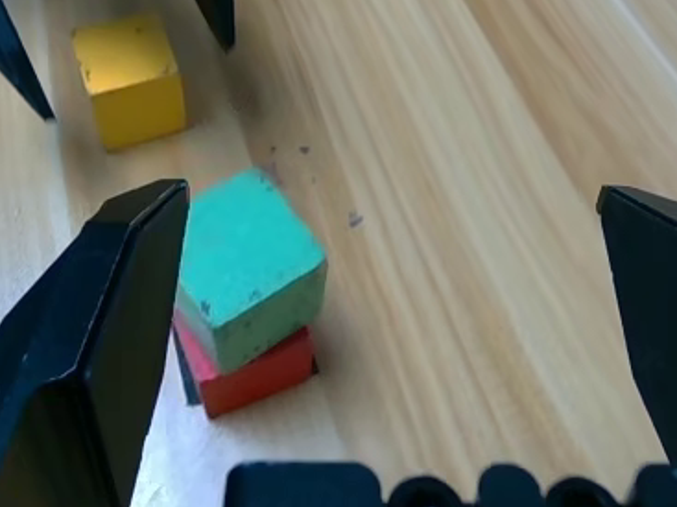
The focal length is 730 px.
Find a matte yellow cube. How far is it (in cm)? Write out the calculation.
Position in the image: (128, 63)
Edges: (114, 21), (150, 139)
Size in the image = sqrt((150 - 114)^2 + (139 - 21)^2) = 123 px
Real size ≈ 5.5 cm
Depth = focal length * real size / size in the image = 730 * 5.5 / 123 = 32.6 cm
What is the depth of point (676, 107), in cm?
35.6
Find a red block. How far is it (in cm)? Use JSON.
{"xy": [288, 365], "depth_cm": 25.2}
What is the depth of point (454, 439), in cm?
25.8
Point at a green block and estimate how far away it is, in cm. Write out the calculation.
Position in the image: (255, 264)
Edges: (197, 197), (287, 336)
Size in the image = sqrt((287 - 197)^2 + (336 - 197)^2) = 166 px
Real size ≈ 5.4 cm
Depth = focal length * real size / size in the image = 730 * 5.4 / 166 = 23.7 cm
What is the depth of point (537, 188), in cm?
32.5
